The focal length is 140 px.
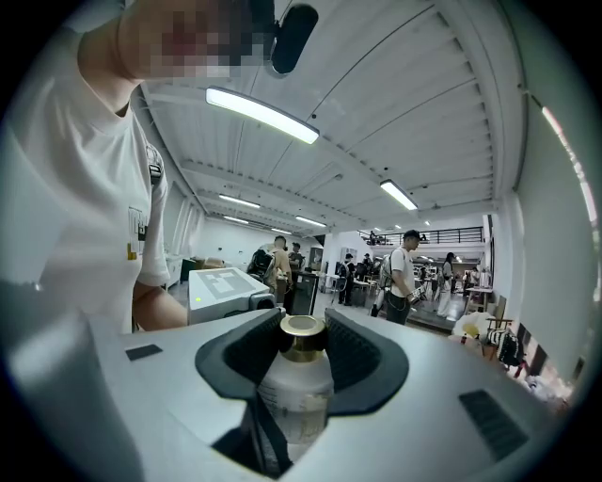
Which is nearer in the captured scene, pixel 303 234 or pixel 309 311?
pixel 309 311

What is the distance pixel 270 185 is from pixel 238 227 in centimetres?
255.2

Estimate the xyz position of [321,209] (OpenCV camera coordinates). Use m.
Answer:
(0.526, -0.890, 4.087)

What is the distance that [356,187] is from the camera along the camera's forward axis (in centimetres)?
282.4

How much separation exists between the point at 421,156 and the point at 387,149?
54.7 centimetres

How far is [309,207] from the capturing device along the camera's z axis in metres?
3.920

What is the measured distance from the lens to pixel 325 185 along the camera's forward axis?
300.1 cm

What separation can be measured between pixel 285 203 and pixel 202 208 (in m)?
3.368

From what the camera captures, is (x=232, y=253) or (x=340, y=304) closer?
(x=340, y=304)

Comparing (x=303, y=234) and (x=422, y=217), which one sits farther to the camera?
(x=303, y=234)

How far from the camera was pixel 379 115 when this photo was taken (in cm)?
115.6

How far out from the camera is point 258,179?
312.8cm

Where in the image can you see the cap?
[303, 338]

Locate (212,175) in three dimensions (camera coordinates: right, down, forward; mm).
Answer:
(-2078, -1469, 2771)

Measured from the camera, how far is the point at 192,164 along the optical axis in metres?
2.501

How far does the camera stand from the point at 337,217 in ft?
14.683

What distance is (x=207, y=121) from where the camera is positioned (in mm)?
1471

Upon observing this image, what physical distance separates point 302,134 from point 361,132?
0.798 metres
